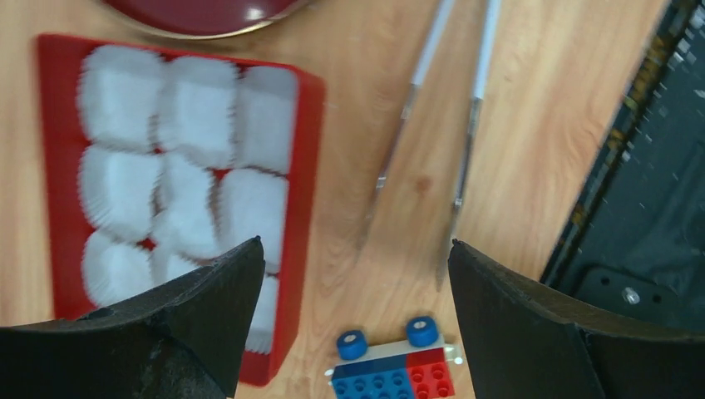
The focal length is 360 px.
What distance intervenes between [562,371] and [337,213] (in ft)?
0.816

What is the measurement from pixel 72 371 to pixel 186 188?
28.0 cm

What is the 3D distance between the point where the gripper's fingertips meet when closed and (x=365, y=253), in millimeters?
166

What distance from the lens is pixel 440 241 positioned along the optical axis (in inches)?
11.82

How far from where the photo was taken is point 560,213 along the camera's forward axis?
28.0cm

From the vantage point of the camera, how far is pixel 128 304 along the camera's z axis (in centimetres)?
7.9

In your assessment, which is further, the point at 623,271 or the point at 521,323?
the point at 623,271

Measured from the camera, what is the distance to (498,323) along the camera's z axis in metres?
0.097

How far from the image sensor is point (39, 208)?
356 mm

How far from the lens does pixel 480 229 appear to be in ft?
0.960

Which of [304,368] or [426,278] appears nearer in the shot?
[426,278]

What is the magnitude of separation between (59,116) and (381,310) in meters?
0.312

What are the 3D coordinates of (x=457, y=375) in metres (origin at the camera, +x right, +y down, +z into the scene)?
(0.089, 0.155, 0.321)

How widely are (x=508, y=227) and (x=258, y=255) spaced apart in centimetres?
21.7

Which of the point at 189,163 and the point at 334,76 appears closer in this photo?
the point at 334,76

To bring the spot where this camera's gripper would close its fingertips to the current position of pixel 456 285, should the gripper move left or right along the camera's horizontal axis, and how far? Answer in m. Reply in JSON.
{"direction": "right", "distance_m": 0.039}

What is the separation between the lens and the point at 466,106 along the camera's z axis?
0.273 metres

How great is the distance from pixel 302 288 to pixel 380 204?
10.7cm

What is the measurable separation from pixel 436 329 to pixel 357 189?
0.443 feet

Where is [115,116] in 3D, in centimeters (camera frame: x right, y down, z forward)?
(-20.8, -7.4, 30.4)

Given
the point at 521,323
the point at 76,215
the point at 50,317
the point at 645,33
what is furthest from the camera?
the point at 50,317

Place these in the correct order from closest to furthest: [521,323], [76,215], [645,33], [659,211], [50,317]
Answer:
1. [521,323]
2. [645,33]
3. [659,211]
4. [76,215]
5. [50,317]

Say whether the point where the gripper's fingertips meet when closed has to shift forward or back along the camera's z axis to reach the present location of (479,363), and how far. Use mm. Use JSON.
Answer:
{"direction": "back", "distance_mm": 37}

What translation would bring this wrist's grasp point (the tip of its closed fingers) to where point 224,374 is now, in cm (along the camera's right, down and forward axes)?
(-3.9, 3.3, -4.4)

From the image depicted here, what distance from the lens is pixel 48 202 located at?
288mm

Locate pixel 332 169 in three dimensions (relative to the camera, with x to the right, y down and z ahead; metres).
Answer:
(-0.022, -0.028, 0.300)

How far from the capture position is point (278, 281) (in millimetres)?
269
